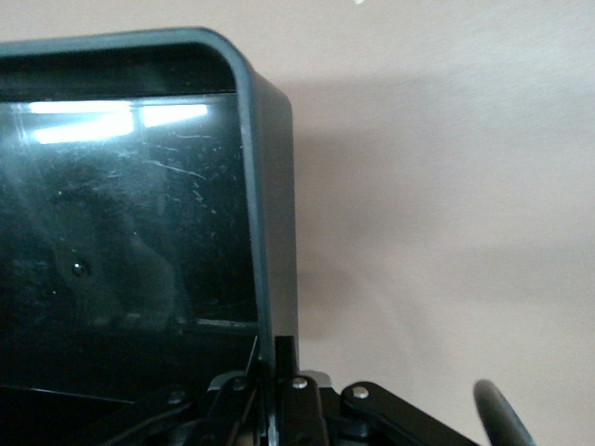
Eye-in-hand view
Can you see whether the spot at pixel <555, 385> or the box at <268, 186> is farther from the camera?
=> the spot at pixel <555, 385>
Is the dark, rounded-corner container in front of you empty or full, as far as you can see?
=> It looks empty
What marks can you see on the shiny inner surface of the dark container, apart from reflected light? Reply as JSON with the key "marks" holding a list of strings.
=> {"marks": ["scratches", "small specks"]}
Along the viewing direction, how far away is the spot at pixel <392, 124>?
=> approximately 21.4 cm
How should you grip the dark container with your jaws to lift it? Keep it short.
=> Pinch its side wall firmly and lift slowly, keeping it level
